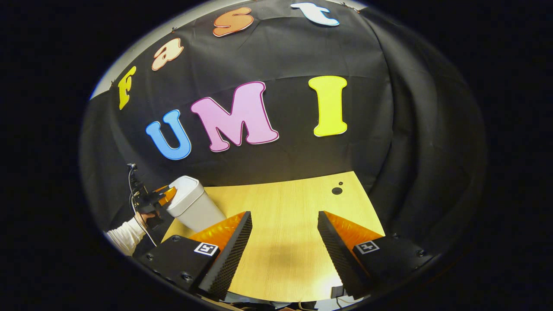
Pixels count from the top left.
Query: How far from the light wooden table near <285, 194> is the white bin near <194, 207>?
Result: 440 millimetres
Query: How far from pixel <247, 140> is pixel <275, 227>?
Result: 459 millimetres
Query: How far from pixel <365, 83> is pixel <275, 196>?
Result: 751 millimetres
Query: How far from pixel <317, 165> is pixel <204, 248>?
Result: 680 millimetres
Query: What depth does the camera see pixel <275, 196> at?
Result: Roughly 693 millimetres.
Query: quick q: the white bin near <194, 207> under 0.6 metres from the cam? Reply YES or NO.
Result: YES
